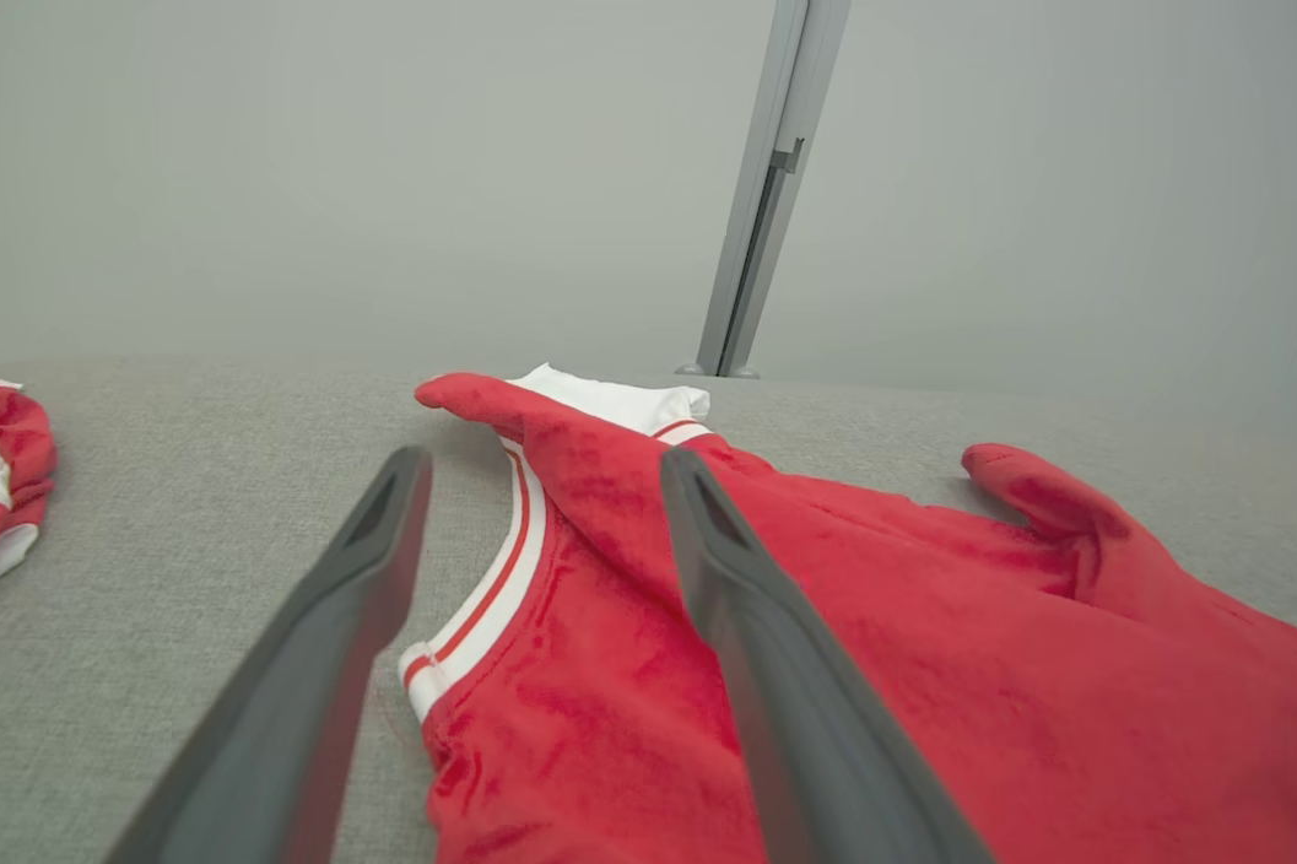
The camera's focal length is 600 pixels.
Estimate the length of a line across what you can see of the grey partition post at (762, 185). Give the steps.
Physical span: about 6.5 cm
Edges: (739, 179), (796, 194)
Span in the image = sqrt((796 - 739)^2 + (194 - 179)^2) = 59 px
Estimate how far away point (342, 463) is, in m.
0.290
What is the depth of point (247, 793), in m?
0.053
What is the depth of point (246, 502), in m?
0.259
